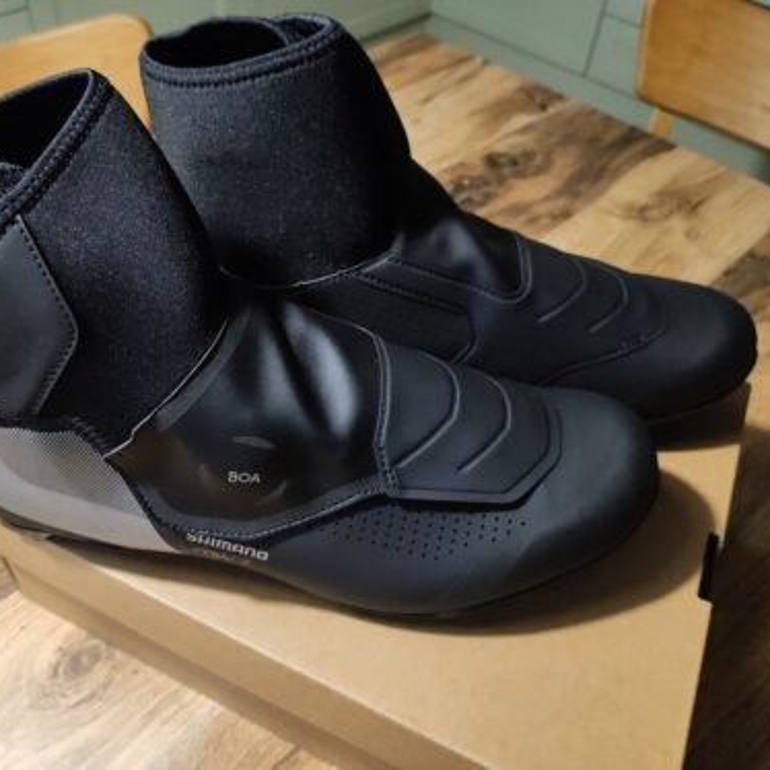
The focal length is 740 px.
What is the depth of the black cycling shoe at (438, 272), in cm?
33.8
